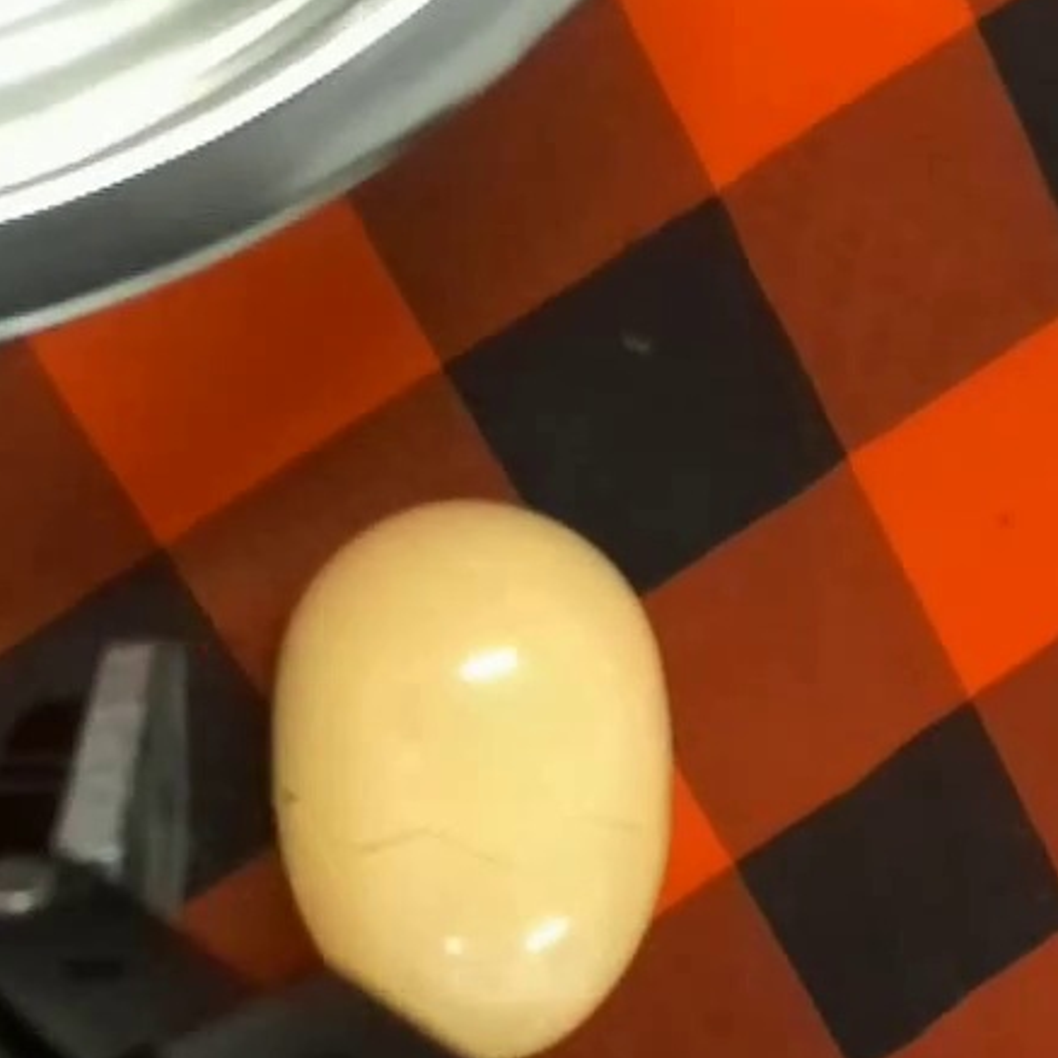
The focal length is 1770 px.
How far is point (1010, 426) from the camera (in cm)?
23.4
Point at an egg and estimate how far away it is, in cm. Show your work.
Pixel: (469, 699)
Edge pixels: (276, 782), (672, 782)
Size in the image = 672 - 276 = 396 px
Actual size ~ 4.2 cm
Distance = focal length * actual size / size in the image = 1770 * 4.2 / 396 = 18.8 cm
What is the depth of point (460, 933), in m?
0.182
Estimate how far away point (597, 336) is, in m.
0.216
